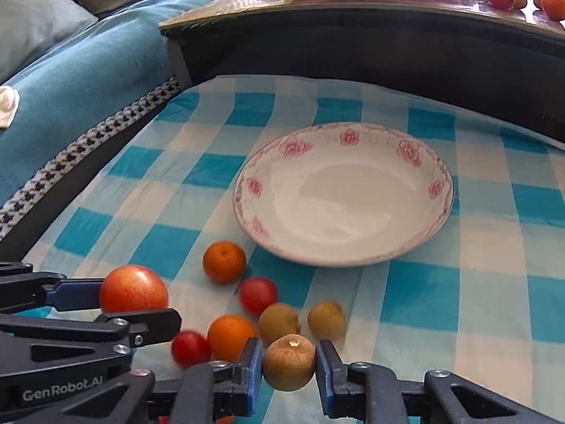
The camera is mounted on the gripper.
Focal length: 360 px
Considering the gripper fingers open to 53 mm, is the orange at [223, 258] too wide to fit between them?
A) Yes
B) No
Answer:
B) No
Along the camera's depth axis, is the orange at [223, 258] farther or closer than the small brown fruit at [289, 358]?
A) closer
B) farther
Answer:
B) farther
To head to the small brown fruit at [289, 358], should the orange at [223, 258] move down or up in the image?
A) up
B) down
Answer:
B) down
